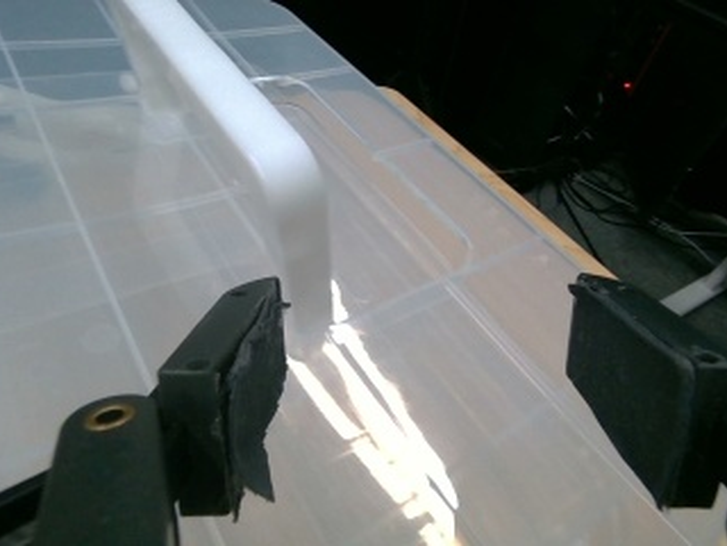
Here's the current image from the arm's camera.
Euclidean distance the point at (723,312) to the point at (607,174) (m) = 0.68
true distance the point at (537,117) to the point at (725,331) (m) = 0.86
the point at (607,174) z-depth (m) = 1.89
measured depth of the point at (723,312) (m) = 1.46
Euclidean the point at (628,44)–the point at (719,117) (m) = 0.38
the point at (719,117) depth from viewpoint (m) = 1.48
